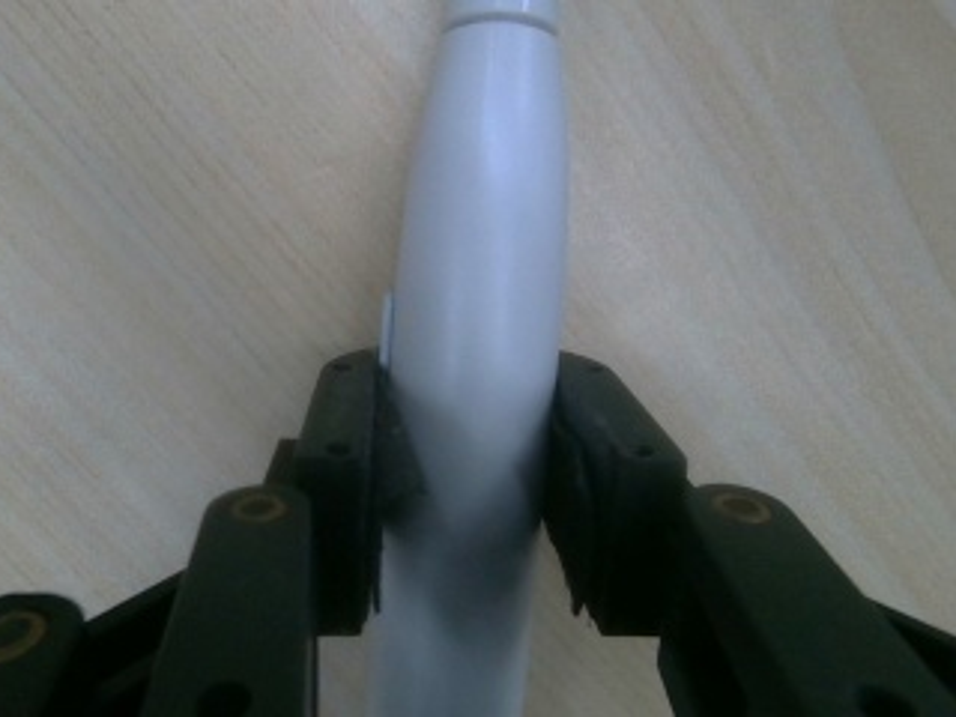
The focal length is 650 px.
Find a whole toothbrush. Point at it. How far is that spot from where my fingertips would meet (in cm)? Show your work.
Where the fingertips would meet: pixel (450, 396), depth ≈ 11.2 cm
Whole toothbrush: pixel (476, 294), depth ≈ 8.4 cm
Forward = object depth − fingertip depth = 8.4 − 11.2 = -2.8 cm
Right of the fingertips ≈ 0.1 cm
Down from the fingertips ≈ -1.5 cm
Total distance = √(forward² + right² + down²) = √((-2.8)² + 0.1² + (-1.5)²) = 3.2 cm
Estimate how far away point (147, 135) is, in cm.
10.5
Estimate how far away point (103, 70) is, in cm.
10.3
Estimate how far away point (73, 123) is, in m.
0.10
